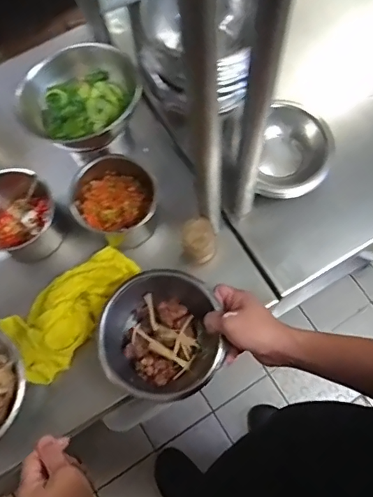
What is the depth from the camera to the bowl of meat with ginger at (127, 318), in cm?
65.5
